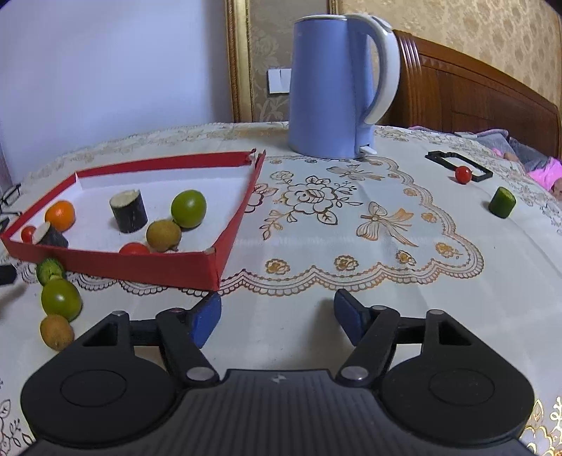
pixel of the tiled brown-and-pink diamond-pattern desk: tiled brown-and-pink diamond-pattern desk not visible
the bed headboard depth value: 842 mm
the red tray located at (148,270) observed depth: 170 mm
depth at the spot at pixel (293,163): 370 mm
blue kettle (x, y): (334,84)
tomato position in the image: (463,174)
